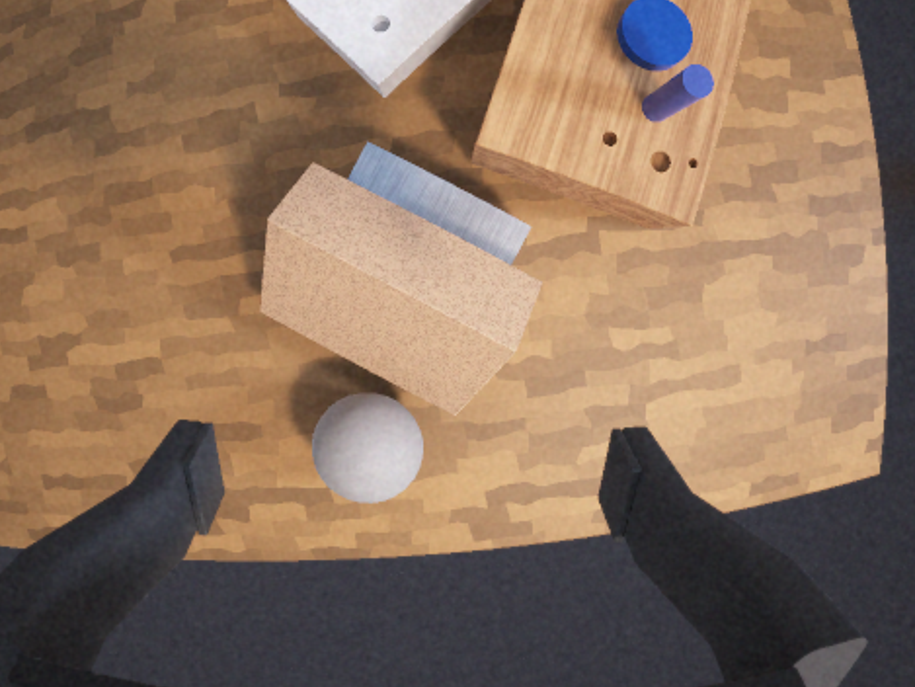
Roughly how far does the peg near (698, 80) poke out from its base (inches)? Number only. 2.0
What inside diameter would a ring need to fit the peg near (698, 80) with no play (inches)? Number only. 0.5
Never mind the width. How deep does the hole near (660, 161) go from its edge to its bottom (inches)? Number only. 0.2
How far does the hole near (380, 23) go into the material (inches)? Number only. 0.4
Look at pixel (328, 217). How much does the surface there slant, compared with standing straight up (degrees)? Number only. 50
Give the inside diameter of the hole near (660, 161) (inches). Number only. 0.4
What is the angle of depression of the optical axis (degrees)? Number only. 81
